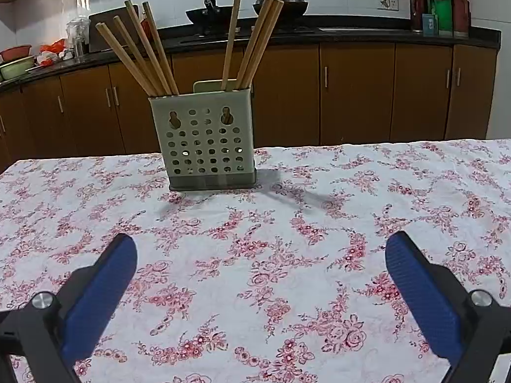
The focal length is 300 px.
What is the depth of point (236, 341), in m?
0.21
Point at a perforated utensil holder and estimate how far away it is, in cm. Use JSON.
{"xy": [205, 128], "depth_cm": 39.1}
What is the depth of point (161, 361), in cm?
19.1
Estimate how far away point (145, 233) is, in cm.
34.4
